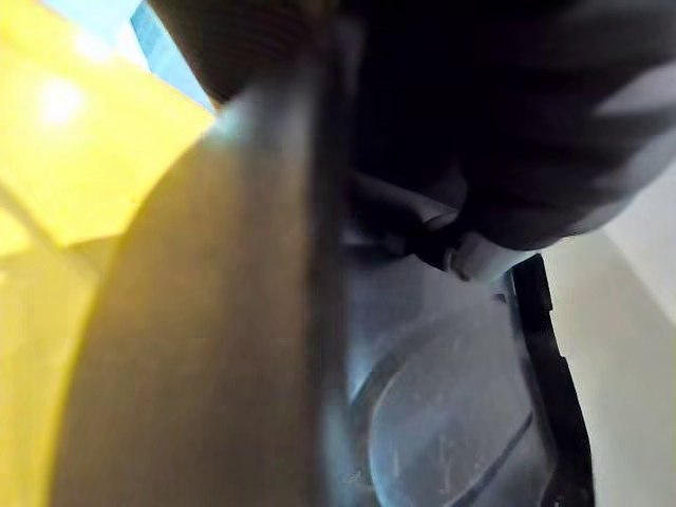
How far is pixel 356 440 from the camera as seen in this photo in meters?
0.075

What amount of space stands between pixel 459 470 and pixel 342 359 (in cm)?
6.7

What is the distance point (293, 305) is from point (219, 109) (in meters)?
0.050

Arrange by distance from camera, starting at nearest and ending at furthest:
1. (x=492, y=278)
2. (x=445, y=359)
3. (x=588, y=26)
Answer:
1. (x=588, y=26)
2. (x=492, y=278)
3. (x=445, y=359)

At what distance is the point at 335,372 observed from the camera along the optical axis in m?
0.058

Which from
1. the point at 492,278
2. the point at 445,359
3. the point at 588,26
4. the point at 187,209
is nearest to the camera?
the point at 588,26

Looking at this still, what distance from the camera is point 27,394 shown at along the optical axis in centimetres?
9.6

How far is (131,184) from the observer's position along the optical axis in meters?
0.135

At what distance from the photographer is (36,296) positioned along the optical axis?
10.4 cm

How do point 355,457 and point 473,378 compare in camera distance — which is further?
point 473,378

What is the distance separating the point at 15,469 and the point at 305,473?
7.4cm

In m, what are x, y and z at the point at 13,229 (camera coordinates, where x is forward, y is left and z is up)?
(0.105, 0.106, 0.014)

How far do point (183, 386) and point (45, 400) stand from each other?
0.087 m

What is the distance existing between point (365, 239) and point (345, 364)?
0.032 metres

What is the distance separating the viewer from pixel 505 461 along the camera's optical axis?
0.392 ft

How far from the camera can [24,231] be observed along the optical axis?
107mm

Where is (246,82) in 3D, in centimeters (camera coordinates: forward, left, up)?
(6.3, 1.9, 3.6)

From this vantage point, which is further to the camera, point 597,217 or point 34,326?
point 34,326

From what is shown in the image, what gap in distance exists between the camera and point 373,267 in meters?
0.085

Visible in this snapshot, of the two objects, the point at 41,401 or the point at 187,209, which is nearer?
the point at 187,209

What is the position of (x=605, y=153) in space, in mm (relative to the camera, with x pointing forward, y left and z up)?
(44, -35, 16)

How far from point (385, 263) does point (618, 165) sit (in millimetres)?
51

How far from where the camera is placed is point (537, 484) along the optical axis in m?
0.132
